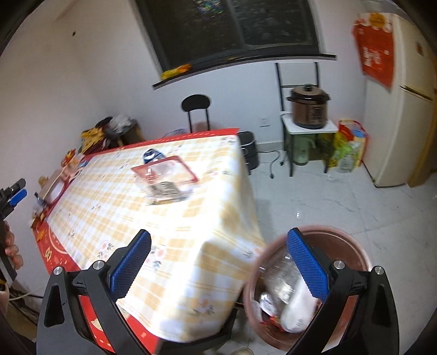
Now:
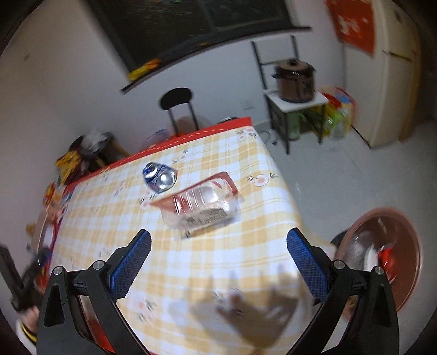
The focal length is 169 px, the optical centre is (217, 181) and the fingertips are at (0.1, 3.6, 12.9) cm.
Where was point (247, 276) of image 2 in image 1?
[174, 238]
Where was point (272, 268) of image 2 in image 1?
[189, 234]
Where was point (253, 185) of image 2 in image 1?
[209, 177]
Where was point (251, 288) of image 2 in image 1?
[172, 246]
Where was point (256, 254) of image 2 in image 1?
[185, 223]
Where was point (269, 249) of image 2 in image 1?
[194, 221]
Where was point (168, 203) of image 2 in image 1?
[141, 171]
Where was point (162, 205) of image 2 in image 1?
[137, 171]
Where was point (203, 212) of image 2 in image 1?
[162, 183]
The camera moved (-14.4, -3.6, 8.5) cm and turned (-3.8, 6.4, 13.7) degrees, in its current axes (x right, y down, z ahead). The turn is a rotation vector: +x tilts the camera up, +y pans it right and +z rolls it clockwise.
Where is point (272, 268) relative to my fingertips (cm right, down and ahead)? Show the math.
Match in image 1: (189, 234)
Lens distortion: too large to triangulate
Estimated depth ≈ 21.8 cm
Right of the camera ≈ 8.2 cm
Down from the camera ≈ 12.9 cm
Offset = (right, down, depth) - fingertips = (8.2, 12.9, 21.8) - (0.1, 3.6, 12.9) = (8.1, 9.3, 8.9) cm
Between the fingers? no
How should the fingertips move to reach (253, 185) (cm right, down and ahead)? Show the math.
Match in image 1: (209, 177)
Lens distortion: small
Without the rotation = (209, 177) rotated by (3.8, -6.4, -13.7) degrees = (188, 170)
Disparity in x = 188 - 253 = -65 px
Pixels from centre = 188 - 217 = -29 px
Depth = (focal length * move right - pixels from centre * move ahead) / disparity = (169 * (-14.4) - (-29) * 8.5) / (-65) = (-2433.6 - (-246.5)) / (-65) = -2187.1 / (-65) = 33.6 cm
Right of the camera ≈ 7.3 cm
Down from the camera ≈ 0.8 cm
Offset = (right, down, depth) - fingertips = (7.3, 0.8, 33.6) - (0.1, 3.6, 12.9) = (7.2, -2.8, 20.7) cm
Between the fingers? no
